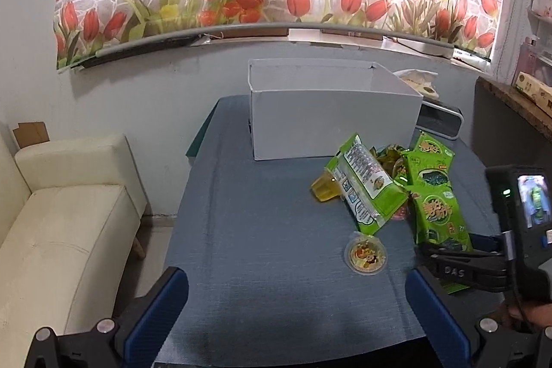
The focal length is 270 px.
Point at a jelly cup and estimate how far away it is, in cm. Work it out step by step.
Pixel: (366, 254)
Edges: (344, 250), (386, 258)
Size in the image = √((386 − 344)² + (258 − 250)²) = 43 px
Actual size ≈ 4.8 cm
Depth = focal length × actual size / size in the image = 270 × 4.8 / 43 = 30.1 cm
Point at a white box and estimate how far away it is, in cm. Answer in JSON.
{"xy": [333, 110], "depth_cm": 39.1}
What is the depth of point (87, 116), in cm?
67.4
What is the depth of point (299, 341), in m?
0.23
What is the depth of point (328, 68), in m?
0.54
